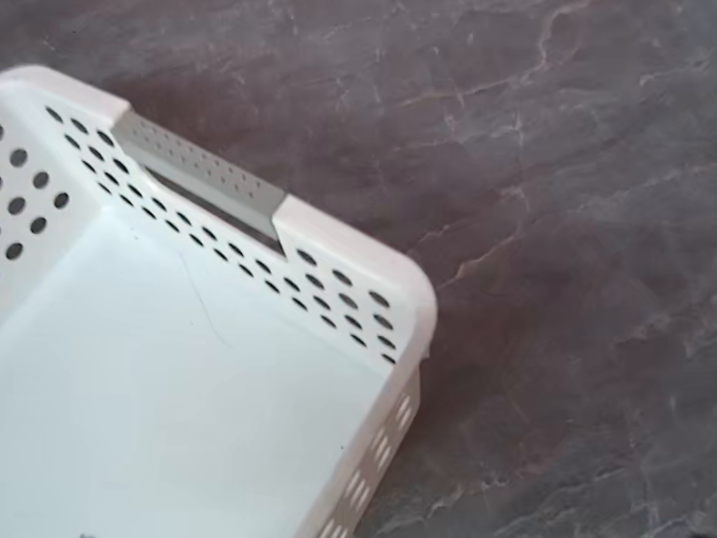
> what depth is the surface at (x=612, y=126) at
Answer in a sentence.
I'd say 297mm.
> Find the depth of the surface at (x=201, y=460). Tell me briefly.
Depth: 254mm.
> In three-dimensional space, how far apart are the surface at (x=201, y=460) and the white perforated basket located at (x=408, y=299)? Tell me briefly.
roughly 123mm
> Is the gap between the camera and the surface at (x=511, y=412) smaller than 590mm? Yes or no?
Yes
> Quick one: depth of the white perforated basket located at (x=408, y=299)? Tell me briefly.
Approximately 181mm.
> Depth ordering question: the surface at (x=246, y=80) in front of the surface at (x=0, y=156) relative to the camera? Yes or no?
No
